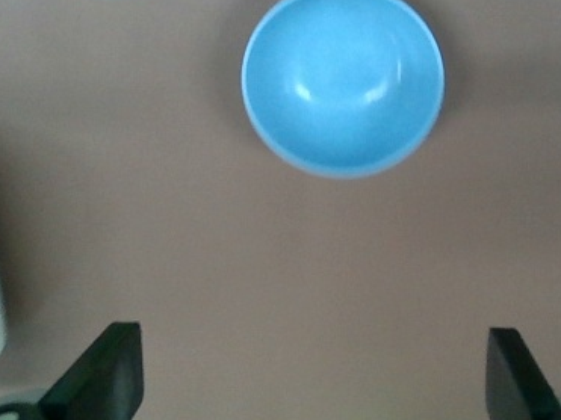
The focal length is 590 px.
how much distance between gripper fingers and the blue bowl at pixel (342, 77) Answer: Approximately 293 millimeters
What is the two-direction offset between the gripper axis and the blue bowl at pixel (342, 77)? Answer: 2 millimeters right / 83 millimeters up
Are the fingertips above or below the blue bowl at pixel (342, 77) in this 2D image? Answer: Below
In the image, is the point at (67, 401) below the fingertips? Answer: Yes
